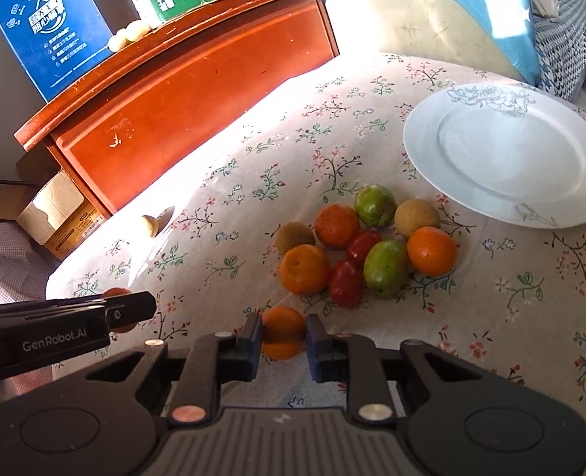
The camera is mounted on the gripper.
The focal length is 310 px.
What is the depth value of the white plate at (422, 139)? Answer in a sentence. The distance between the lens and the white plate at (422, 139) is 25 centimeters.
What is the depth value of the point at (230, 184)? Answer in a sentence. The distance between the lens and the point at (230, 184) is 32 centimeters.
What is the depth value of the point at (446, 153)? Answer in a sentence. The distance between the lens and the point at (446, 153) is 24 centimeters.
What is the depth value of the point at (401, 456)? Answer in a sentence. The distance between the lens and the point at (401, 456) is 4 centimeters.
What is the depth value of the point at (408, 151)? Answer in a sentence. The distance between the lens and the point at (408, 151) is 24 centimeters.
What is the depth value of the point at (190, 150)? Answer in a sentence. The distance between the lens and the point at (190, 150) is 41 centimeters.
